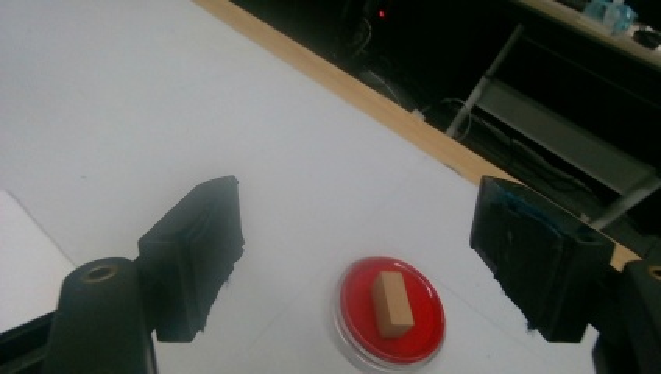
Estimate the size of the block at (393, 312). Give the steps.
Actual size ≈ 3.9 cm
Opposite edges: (385, 272), (398, 336)
Apparent size = √((398 - 385)² + (336 - 272)²) = 65 px
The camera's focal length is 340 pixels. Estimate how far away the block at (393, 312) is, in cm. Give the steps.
Distance from the camera = focal length × actual size / apparent size = 340 × 3.9 / 65 = 20.4 cm
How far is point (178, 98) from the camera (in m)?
0.344
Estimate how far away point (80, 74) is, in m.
0.329
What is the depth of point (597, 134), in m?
1.326
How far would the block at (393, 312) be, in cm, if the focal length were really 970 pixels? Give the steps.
Distance from the camera = focal length × actual size / apparent size = 970 × 3.9 / 65 = 58.2 cm
